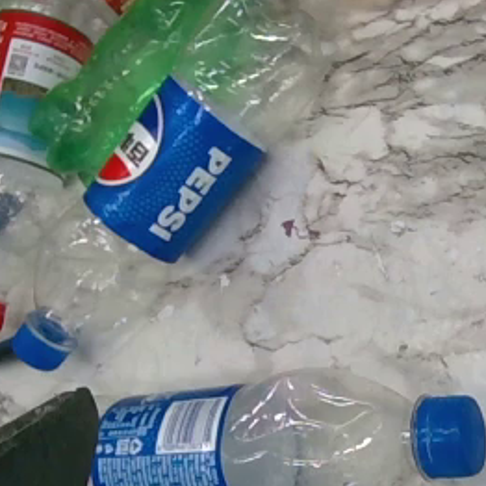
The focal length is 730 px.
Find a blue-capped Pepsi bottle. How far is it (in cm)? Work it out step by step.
Location: (243, 82)
Edges: (38, 366), (296, 8)
Apparent size = sqrt((296 - 38)**2 + (366 - 8)**2) = 441 px
Physical size ~ 23.2 cm
Distance from the camera = focal length * physical size / apparent size = 730 * 23.2 / 441 = 38.4 cm
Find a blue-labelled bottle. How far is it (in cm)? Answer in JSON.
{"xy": [314, 444], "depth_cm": 27.4}
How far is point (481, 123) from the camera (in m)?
0.327
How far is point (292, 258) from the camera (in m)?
0.364
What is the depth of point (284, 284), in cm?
36.3
